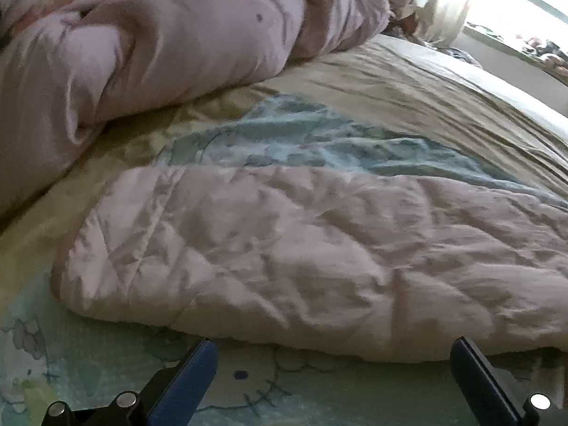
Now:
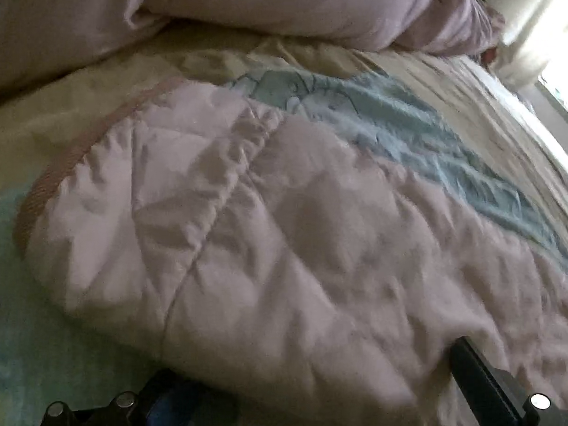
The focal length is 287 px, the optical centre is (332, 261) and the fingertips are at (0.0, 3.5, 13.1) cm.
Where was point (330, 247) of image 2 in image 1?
[208, 234]
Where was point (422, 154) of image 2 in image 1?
[308, 148]
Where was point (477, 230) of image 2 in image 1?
[341, 184]
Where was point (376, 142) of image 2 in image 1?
[264, 155]
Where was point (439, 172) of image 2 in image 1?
[325, 154]
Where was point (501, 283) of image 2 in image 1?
[365, 214]
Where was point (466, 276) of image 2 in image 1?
[329, 220]
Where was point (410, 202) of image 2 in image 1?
[272, 188]
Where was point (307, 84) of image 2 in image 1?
[205, 137]
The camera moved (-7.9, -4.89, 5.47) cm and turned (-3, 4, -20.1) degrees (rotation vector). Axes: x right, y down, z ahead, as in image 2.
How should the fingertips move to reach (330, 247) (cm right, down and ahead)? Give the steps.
Same point in image 1: (208, 234)
Lens distortion: too large to triangulate
Depth by eye: about 11.1 cm
Right of the camera = (x - centre x) * depth / focal length = (330 - 332) * 11.1 / 287 = -0.1 cm
Down from the camera = (y - centre y) * depth / focal length = (247 - 261) * 11.1 / 287 = -0.5 cm
Offset = (right, down, depth) - fingertips = (-0.1, -0.5, 11.1) - (0.0, 3.5, 13.1) = (-0.1, -4.0, -2.0) cm
Would closing now pinch that exact spot? no
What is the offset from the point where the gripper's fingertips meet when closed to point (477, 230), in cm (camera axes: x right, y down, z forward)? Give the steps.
Same point in image 1: (341, 184)
Lens distortion: too large to triangulate
Depth by eye: about 16.9 cm
Right of the camera: about 9.5 cm
Down from the camera: about -2.0 cm
Offset = (right, down, depth) - fingertips = (9.5, -2.0, 16.9) - (0.0, 3.5, 13.1) = (9.5, -5.5, 3.8) cm
Would closing now pinch that exact spot? no
